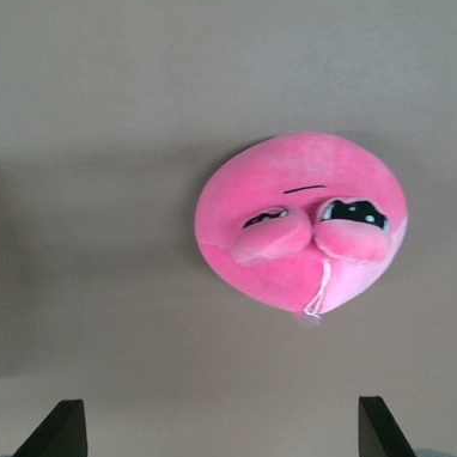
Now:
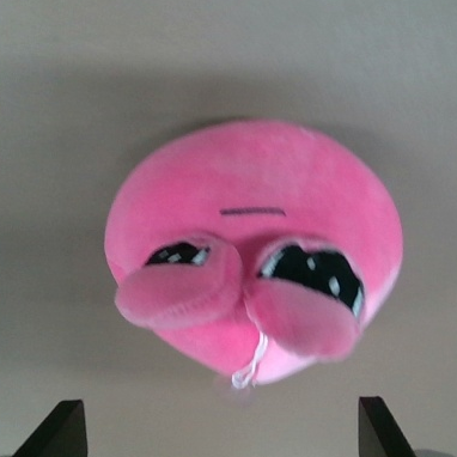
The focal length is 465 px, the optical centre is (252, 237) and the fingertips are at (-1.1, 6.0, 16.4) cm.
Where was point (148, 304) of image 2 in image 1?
[262, 241]
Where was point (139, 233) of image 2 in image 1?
[228, 217]
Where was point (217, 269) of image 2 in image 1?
[298, 216]
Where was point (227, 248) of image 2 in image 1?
[297, 208]
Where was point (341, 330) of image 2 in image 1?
[381, 243]
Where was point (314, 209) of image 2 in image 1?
[344, 182]
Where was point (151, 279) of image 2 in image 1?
[256, 231]
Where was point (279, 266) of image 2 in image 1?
[333, 212]
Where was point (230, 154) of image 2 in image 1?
[280, 156]
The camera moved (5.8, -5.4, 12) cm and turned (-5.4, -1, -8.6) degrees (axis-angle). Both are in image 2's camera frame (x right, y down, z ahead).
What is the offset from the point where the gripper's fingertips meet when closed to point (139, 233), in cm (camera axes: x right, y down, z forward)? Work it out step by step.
Same point in image 1: (228, 217)
Lens distortion: small
With the camera's turn undone = (228, 217) rotated by (5.4, 1, 8.6) degrees = (243, 170)
Disparity in x = 243 - 139 = 104 px
Pixels from centre = 243 - 252 = -9 px
Depth = (focal length * move right - pixels from centre * move ahead) / disparity = (465 * 5.8 - (-9) * 12) / 104 = (2697 - (-108)) / 104 = 2805 / 104 = 27.0 cm
Right of the camera = (x - centre x) * depth / focal length = (139 - 252) * 27.0 / 465 = -6.6 cm
Down from the camera = (y - centre y) * depth / focal length = (233 - 237) * 27.0 / 465 = -0.2 cm
From the fingertips = (right, down, depth) - fingertips = (-6.6, -0.2, 27.0) - (-1.1, 6.0, 16.4) = (-5.5, -6.2, 10.6) cm
Between the fingers? no
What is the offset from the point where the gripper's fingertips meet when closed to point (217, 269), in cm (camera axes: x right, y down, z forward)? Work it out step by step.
Same point in image 1: (298, 216)
Lens distortion: small
With the camera's turn undone = (298, 216) rotated by (5.4, 1, 8.6) degrees = (313, 180)
Disparity in x = 313 - 217 = 96 px
Pixels from centre = 313 - 252 = 61 px
Depth = (focal length * move right - pixels from centre * move ahead) / disparity = (465 * 5.8 - 61 * 12) / 96 = (2697 - 732) / 96 = 1965 / 96 = 20.5 cm
Right of the camera = (x - centre x) * depth / focal length = (217 - 252) * 20.5 / 465 = -1.5 cm
Down from the camera = (y - centre y) * depth / focal length = (269 - 237) * 20.5 / 465 = 1.4 cm
From the fingertips = (right, down, depth) - fingertips = (-1.5, 1.4, 20.5) - (-1.1, 6.0, 16.4) = (-0.4, -4.6, 4.1) cm
Between the fingers? no
